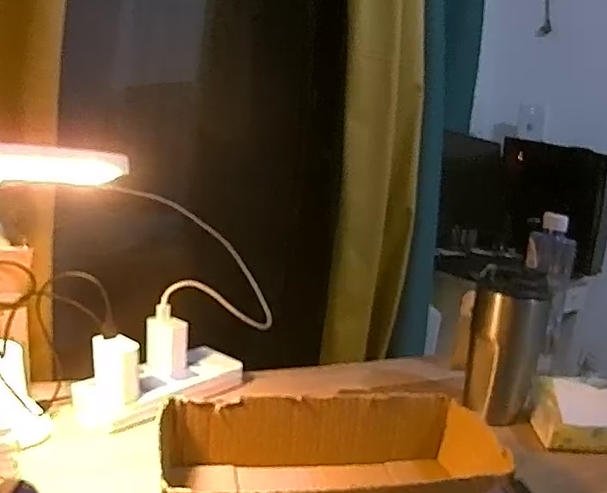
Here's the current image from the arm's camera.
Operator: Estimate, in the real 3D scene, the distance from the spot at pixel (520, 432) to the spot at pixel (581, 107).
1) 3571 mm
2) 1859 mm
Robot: 2
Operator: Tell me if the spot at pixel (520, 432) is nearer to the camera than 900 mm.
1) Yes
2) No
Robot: 1
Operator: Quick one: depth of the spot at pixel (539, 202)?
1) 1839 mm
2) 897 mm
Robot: 1
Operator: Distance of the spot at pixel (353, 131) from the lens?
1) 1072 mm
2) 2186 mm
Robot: 1
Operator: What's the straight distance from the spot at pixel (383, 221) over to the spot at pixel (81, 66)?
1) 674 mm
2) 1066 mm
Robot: 1
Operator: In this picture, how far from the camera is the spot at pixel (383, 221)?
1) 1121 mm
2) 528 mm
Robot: 1
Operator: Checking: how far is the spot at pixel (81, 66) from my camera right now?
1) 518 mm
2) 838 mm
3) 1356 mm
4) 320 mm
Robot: 2
